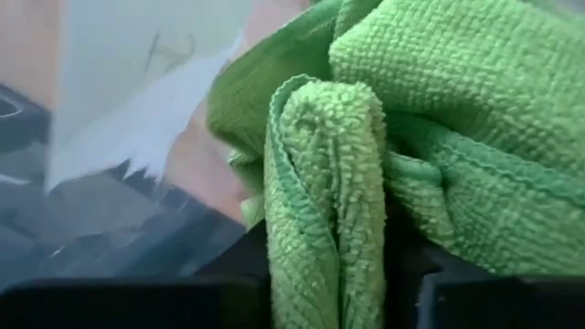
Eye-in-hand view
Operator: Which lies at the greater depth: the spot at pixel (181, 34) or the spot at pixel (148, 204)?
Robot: the spot at pixel (148, 204)
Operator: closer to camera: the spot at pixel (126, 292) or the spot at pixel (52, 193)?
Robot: the spot at pixel (126, 292)
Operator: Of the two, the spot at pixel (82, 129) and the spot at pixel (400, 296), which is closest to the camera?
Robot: the spot at pixel (400, 296)
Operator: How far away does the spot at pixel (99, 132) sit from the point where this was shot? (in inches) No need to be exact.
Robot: 8 inches
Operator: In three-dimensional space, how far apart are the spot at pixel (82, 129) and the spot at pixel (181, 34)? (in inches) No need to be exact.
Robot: 4 inches
